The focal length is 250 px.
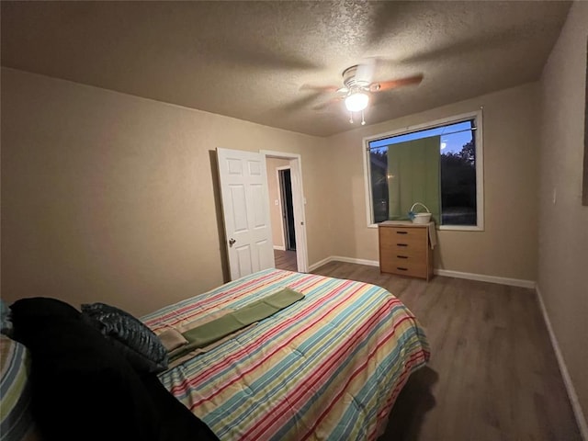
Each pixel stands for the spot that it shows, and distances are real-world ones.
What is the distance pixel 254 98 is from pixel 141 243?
185cm

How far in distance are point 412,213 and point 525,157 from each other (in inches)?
54.6

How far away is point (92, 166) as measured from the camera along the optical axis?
2.14m

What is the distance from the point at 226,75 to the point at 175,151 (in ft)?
3.32

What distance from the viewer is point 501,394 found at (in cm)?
159

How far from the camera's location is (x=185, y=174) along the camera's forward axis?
9.04 ft

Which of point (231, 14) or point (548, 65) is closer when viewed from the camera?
point (231, 14)

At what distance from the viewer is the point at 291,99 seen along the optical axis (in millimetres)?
2732

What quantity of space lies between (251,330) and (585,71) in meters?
2.26

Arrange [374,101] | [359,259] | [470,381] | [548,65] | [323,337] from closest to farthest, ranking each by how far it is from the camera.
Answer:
[323,337], [470,381], [548,65], [374,101], [359,259]

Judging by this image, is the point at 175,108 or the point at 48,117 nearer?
the point at 48,117

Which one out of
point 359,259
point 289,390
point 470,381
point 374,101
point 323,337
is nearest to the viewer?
point 289,390

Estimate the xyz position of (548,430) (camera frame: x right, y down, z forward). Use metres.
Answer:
(1.37, 1.13, 1.35)

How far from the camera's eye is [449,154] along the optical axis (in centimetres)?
349

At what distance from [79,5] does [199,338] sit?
186cm

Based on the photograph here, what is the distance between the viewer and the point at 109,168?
2.23 meters

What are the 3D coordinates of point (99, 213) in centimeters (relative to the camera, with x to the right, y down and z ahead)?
(-169, -6, 218)

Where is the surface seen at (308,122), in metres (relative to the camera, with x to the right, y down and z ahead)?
(0.21, -1.43, 3.66)

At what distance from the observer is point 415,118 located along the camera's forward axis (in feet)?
11.9

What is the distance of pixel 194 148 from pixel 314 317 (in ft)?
7.52

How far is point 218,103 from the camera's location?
2697 millimetres

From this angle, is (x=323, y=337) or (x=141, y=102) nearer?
(x=323, y=337)

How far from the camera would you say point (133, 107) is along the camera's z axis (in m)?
2.37
